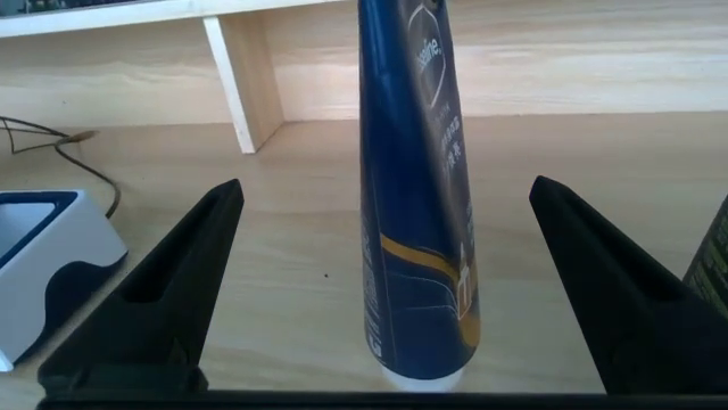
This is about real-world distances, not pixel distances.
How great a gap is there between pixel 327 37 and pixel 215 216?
1.215 feet

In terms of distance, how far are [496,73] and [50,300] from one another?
436 millimetres

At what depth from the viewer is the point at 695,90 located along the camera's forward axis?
14.55 inches

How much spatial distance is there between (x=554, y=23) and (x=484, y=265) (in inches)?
10.80

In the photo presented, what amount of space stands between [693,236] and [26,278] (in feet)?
1.402

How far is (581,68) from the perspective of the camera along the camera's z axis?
1.243ft

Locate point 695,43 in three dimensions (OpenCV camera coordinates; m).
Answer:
(0.311, -0.151, 0.348)

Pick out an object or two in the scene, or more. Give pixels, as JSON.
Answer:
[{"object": "tube", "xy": [415, 205]}]

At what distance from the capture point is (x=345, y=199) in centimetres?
31.0

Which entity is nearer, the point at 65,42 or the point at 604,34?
the point at 604,34

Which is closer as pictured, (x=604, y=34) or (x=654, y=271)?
(x=654, y=271)

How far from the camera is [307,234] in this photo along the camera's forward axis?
276 millimetres

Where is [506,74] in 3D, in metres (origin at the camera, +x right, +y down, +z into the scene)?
(0.153, -0.140, 0.398)

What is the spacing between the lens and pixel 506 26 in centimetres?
37.1

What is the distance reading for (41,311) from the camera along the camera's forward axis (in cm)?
24.2

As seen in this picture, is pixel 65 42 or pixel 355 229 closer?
pixel 355 229

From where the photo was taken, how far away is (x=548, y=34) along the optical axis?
14.45 inches

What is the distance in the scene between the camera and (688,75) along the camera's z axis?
0.363m
